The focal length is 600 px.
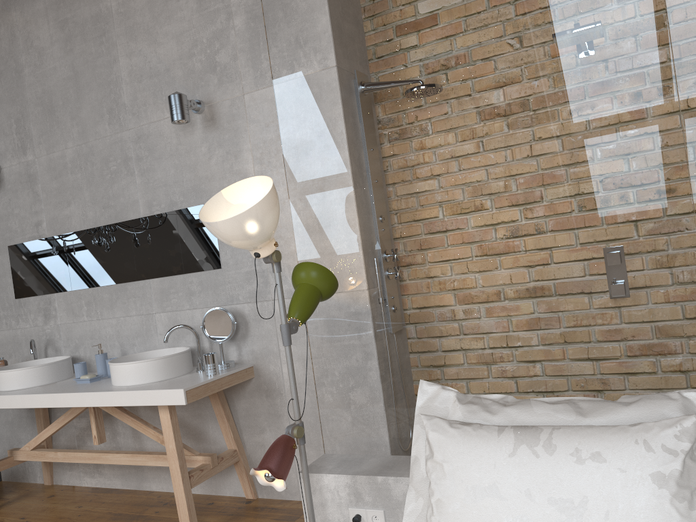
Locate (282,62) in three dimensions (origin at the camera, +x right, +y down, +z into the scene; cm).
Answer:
(-26, -80, 242)

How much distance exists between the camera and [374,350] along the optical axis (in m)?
2.32

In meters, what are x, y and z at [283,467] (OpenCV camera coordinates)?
(-0.21, 0.66, 1.93)

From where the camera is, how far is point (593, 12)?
1905 mm

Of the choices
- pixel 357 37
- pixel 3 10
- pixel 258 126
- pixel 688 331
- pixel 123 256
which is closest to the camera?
pixel 688 331

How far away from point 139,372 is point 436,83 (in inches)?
83.0

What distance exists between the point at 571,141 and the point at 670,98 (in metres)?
0.30

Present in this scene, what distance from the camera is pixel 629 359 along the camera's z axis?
1924 millimetres

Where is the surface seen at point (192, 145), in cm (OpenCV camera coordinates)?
(-89, -66, 345)

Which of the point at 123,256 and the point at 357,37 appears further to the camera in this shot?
the point at 123,256

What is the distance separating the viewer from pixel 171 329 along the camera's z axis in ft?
11.1

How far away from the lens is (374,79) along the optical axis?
225 centimetres

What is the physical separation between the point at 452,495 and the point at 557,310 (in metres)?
0.75

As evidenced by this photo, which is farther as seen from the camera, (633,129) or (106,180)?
(106,180)

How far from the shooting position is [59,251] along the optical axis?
4.00 metres

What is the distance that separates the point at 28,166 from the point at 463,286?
332 centimetres

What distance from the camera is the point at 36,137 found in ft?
13.3

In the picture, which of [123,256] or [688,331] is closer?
[688,331]

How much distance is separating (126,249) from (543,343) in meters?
2.67

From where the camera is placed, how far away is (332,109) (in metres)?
2.34

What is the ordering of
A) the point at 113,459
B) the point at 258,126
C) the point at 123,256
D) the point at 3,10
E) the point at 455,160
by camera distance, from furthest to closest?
the point at 3,10 → the point at 123,256 → the point at 113,459 → the point at 258,126 → the point at 455,160

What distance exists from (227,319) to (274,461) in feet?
4.83

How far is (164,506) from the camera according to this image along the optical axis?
3.48 meters
